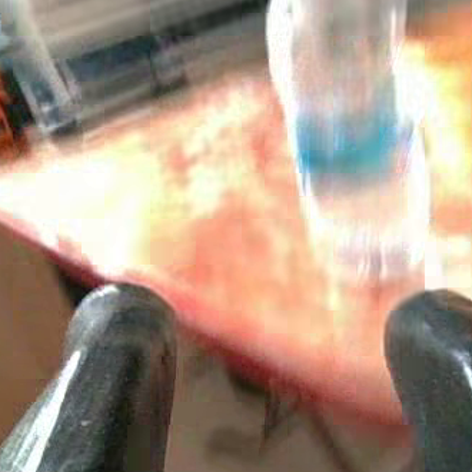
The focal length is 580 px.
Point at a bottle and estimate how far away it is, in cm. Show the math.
Pixel: (335, 16)
Endpoints: (285, 118), (408, 102)
Size in the image = √((408 − 285)² + (118 − 102)²) = 124 px
Physical size ≈ 4.9 cm
Distance = focal length × physical size ÷ size in the image = 580 × 4.9 ÷ 124 = 22.9 cm
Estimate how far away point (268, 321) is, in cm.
24.7
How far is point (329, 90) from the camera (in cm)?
21.9
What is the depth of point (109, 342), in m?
0.079
